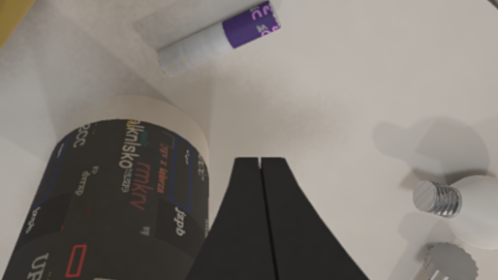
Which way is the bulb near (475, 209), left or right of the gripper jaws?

right

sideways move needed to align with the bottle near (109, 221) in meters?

left: 0.041

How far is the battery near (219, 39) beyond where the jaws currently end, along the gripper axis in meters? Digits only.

0.061

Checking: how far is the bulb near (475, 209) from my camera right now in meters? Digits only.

0.186

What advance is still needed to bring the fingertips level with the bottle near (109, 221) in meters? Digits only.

0.009

